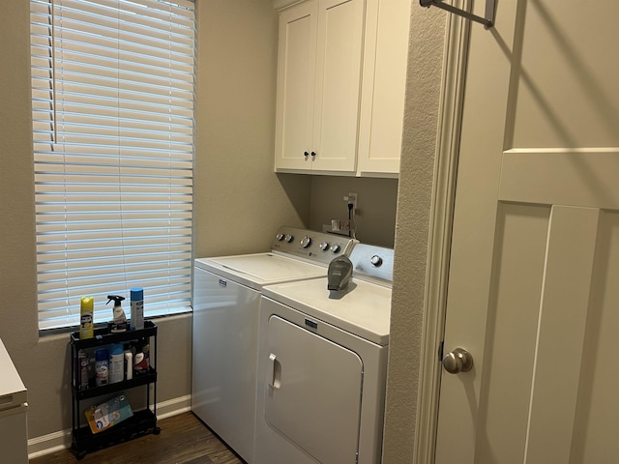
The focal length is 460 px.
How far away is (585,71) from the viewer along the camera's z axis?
3.00ft

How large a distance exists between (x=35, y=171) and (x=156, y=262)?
78 cm

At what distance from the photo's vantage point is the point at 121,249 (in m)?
2.53

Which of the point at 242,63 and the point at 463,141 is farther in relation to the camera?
the point at 242,63

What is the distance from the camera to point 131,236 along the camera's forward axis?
2.55 metres

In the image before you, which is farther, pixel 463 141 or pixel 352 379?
pixel 352 379

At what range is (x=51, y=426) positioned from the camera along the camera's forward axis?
7.72ft

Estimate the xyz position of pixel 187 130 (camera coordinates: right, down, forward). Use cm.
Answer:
(-71, -59, 266)

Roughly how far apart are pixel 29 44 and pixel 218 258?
1408 mm

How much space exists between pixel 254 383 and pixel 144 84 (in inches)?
66.3

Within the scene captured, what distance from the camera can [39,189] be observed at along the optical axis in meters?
2.24

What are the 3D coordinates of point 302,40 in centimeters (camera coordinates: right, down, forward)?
(-4, -111, 265)

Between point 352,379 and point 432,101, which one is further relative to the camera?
point 352,379

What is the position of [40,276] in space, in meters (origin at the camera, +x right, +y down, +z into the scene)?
(-1.35, 0.23, 2.29)

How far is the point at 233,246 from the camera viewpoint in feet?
9.45

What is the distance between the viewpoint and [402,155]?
1294 millimetres

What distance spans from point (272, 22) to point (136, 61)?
86 cm

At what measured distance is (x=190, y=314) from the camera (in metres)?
2.76

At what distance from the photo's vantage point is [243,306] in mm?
2252

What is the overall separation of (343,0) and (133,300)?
1.89 meters

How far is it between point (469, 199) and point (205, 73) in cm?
198

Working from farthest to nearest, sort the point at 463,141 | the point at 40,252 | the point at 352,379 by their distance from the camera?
the point at 40,252 > the point at 352,379 > the point at 463,141

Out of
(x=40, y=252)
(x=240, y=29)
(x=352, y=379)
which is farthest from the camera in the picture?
(x=240, y=29)
